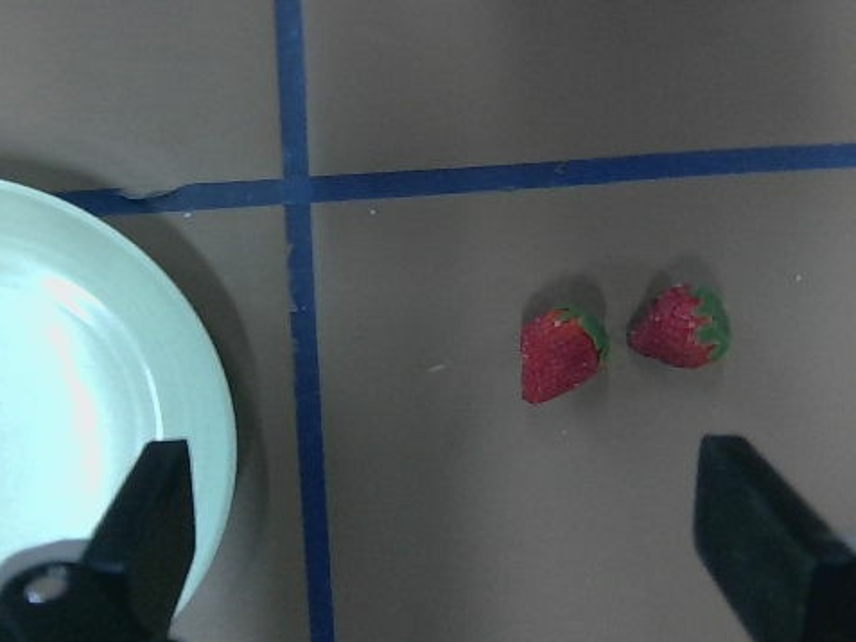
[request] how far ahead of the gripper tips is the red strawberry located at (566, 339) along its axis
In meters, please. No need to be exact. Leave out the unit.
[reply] 0.15
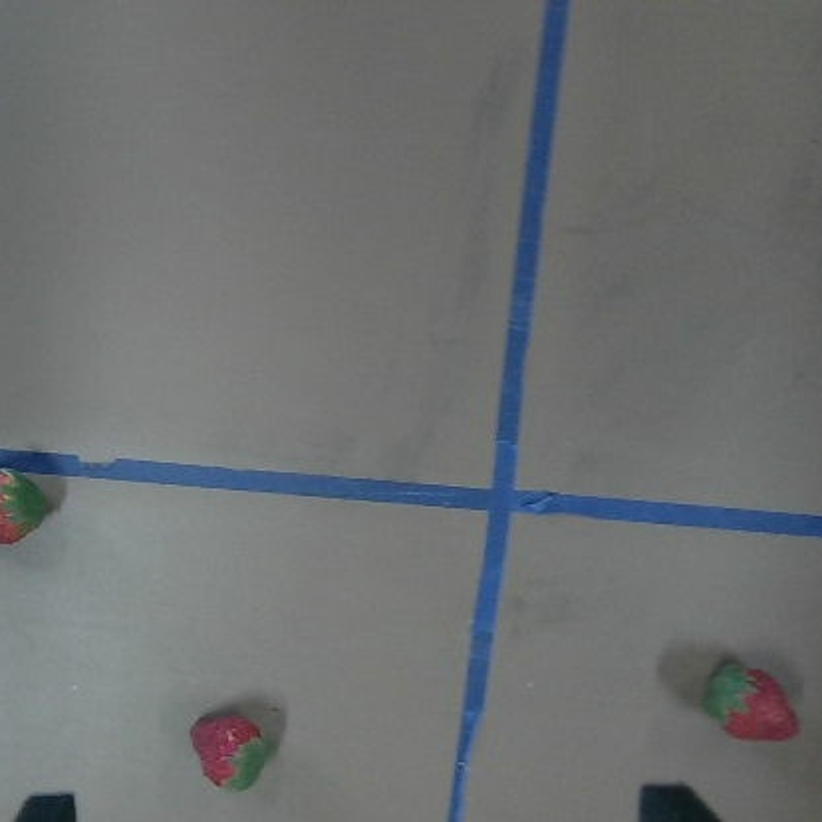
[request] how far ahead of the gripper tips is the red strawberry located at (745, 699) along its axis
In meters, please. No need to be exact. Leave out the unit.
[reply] 0.24
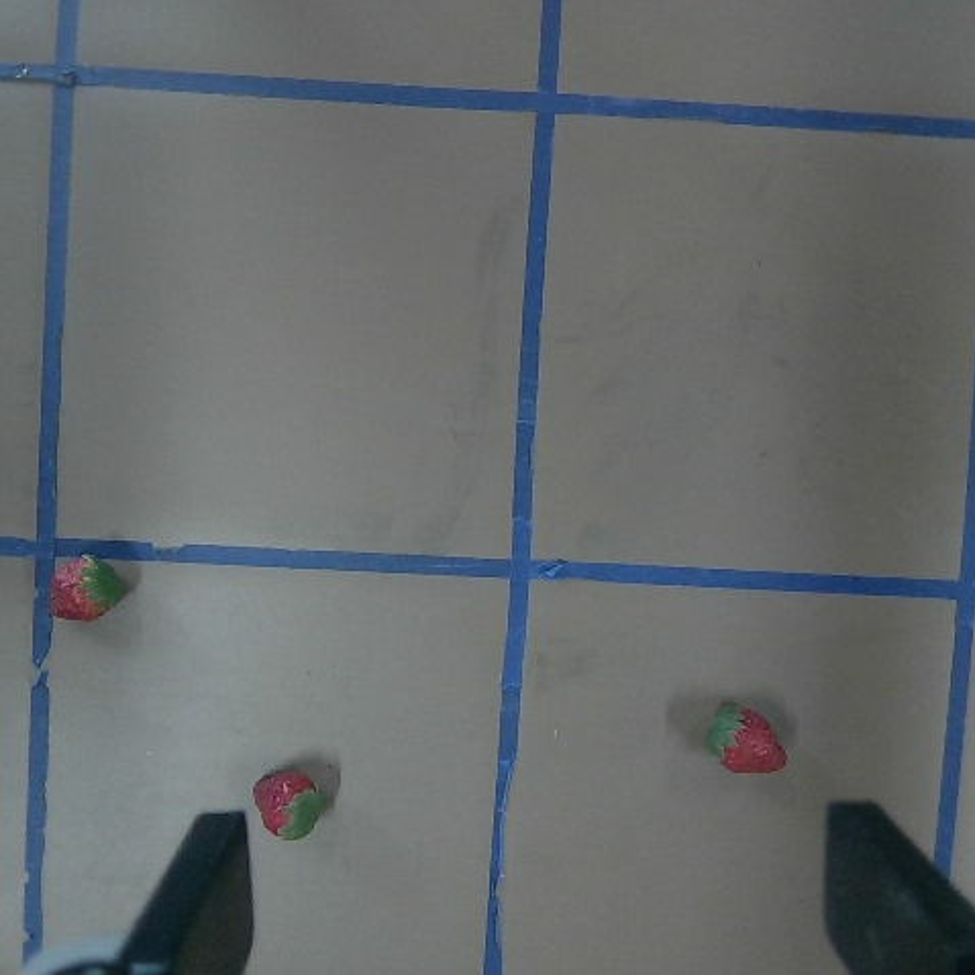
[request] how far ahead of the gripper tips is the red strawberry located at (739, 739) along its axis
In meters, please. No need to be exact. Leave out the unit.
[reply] 0.30
